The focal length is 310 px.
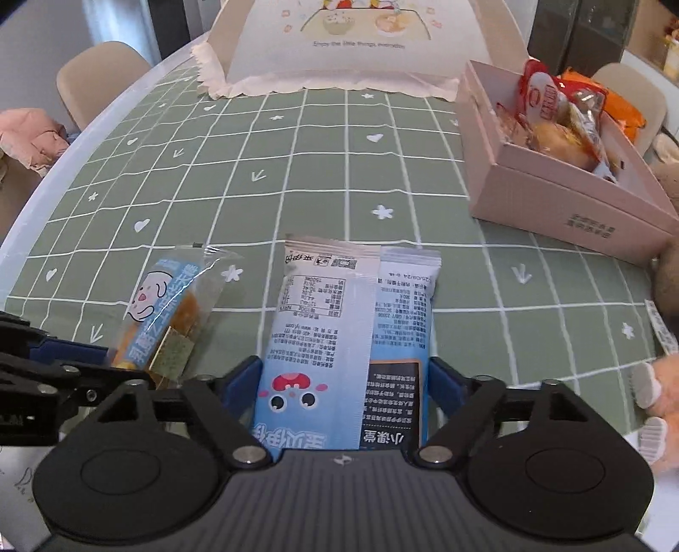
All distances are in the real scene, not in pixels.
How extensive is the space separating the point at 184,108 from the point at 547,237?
439mm

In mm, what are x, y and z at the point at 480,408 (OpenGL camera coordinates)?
(36, -32, -73)

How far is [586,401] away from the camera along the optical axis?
5.74 inches

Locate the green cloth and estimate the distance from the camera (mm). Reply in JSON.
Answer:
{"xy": [331, 178], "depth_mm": 243}

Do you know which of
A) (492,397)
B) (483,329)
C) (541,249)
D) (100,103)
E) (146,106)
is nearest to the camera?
(492,397)

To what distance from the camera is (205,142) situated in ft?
0.928

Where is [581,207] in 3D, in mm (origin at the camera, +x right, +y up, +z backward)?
(176, 58, -178)

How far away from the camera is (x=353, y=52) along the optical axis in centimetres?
32.6

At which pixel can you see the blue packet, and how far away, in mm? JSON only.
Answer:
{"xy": [344, 335], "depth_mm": 149}

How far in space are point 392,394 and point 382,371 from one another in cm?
1.2

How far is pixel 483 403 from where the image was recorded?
0.075 meters

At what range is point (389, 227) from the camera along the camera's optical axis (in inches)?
8.47

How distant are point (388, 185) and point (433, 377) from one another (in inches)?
6.38

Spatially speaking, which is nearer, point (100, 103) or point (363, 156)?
point (363, 156)

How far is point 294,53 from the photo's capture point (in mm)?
331

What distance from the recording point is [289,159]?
0.848 ft

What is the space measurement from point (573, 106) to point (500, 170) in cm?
19.9

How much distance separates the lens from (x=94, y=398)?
0.094m

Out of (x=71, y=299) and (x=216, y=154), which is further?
(x=216, y=154)
